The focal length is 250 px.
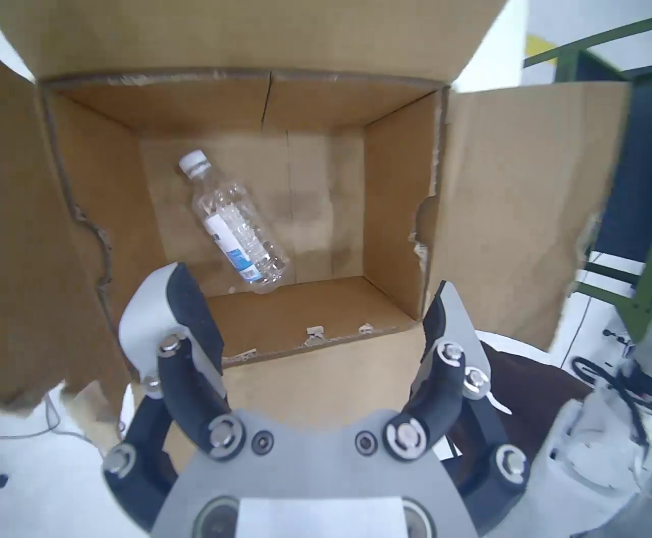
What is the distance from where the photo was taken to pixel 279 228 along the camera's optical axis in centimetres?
35.5

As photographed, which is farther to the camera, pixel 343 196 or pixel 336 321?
pixel 343 196

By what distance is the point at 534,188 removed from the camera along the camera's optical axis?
0.196 m

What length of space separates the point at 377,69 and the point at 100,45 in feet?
0.592

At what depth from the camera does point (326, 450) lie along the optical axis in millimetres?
52

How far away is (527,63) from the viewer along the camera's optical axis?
2.266 feet

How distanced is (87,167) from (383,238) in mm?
310

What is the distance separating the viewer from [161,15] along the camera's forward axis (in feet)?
0.395

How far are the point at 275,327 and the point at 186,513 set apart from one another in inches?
9.03

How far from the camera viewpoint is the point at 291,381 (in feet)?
0.756

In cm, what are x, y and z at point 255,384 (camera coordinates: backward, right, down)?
(-22.1, -5.6, 10.4)

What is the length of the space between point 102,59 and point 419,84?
22.4cm

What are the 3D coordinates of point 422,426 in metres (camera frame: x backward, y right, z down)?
(-0.061, 0.027, 0.040)

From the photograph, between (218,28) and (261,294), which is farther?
(261,294)

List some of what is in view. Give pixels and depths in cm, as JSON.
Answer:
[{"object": "box", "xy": [397, 214], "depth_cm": 29.3}]

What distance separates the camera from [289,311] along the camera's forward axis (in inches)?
12.07

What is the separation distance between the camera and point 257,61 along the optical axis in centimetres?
15.5

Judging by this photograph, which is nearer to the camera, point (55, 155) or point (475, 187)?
point (55, 155)
